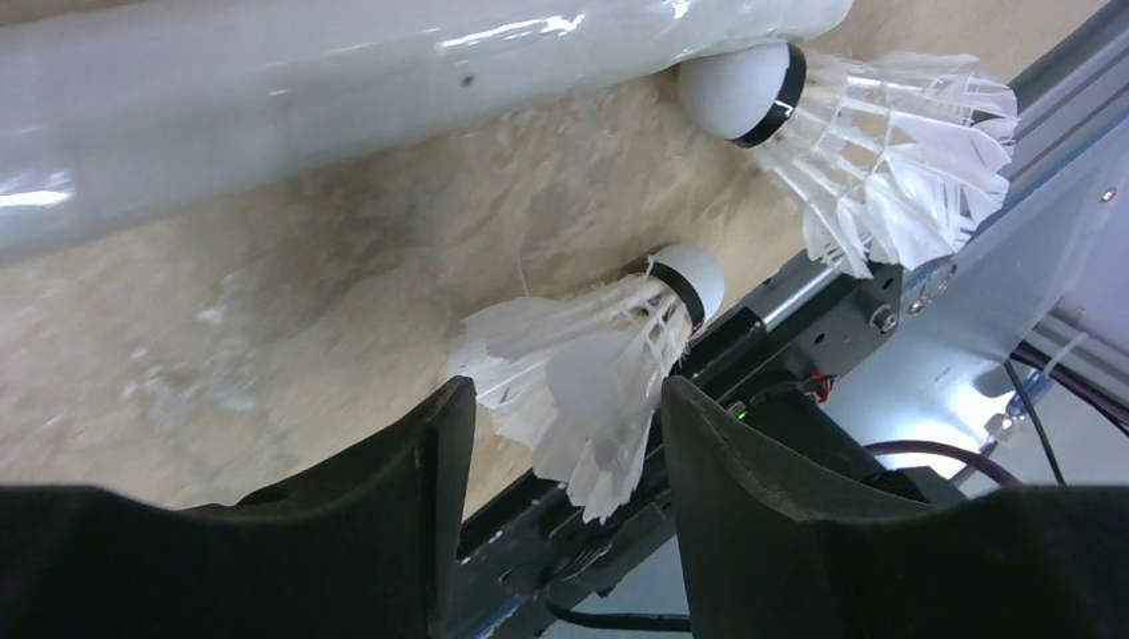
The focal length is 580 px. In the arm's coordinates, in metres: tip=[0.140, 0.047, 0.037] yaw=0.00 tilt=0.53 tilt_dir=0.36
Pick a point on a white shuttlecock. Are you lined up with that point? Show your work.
White shuttlecock: pixel (566, 362)
Spot straight below the gripper: (550, 363)
Error right in the image ≈ 0.004 m
Error up in the image ≈ 0.000 m
Image right, in the arm's axes = (cos(yaw), sin(yaw)) = (cos(0.00), sin(0.00)) = (1.000, 0.000)
Image up, in the arm's axes = (-sin(yaw), cos(yaw)) = (0.000, 1.000)
Move = error right · image right + error up · image up = 0.004 · (1.000, 0.000) + 0.000 · (0.000, 1.000) = (0.004, 0.000) m
New position = tip + move = (0.140, 0.047) + (0.004, 0.000) = (0.144, 0.047) m
Length of the move = √(0.004² + 0.000²) = 0.004 m
Lined up (within 0.02 m)? 0.004 < 0.02, so yes
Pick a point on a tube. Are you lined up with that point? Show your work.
Tube: pixel (177, 100)
Spot straight below the gripper: (550, 363)
Error right in the image ≈ -0.056 m
Error up in the image ≈ 0.085 m
Image right, in the arm's axes = (cos(yaw), sin(yaw)) = (cos(0.00), sin(0.00)) = (1.000, 0.000)
Image up, in the arm's axes = (-sin(yaw), cos(yaw)) = (0.000, 1.000)
Move = error right · image right + error up · image up = -0.056 · (1.000, 0.000) + 0.085 · (0.000, 1.000) = (-0.056, 0.085) m
New position = tip + move = (0.140, 0.047) + (-0.056, 0.085) = (0.084, 0.132) m
Length of the move = √((-0.056)² + 0.085²) = 0.102 m
Lined up (within 0.02 m)? 0.102 ≥ 0.02, so no
